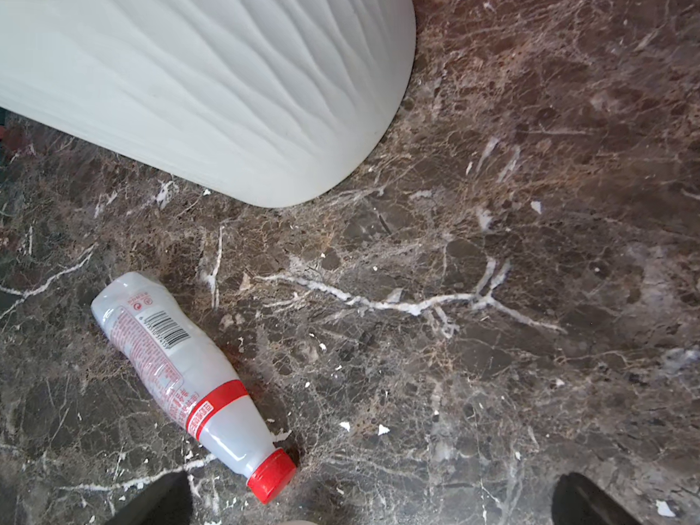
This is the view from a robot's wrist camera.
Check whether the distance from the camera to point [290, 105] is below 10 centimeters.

Nope

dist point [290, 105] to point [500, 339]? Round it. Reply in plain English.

The estimated distance from point [500, 339] to point [290, 105] is 17 centimeters.

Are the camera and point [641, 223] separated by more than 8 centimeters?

Yep

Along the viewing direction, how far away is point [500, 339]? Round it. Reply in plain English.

Looking through the camera, point [500, 339] is about 21 centimeters away.

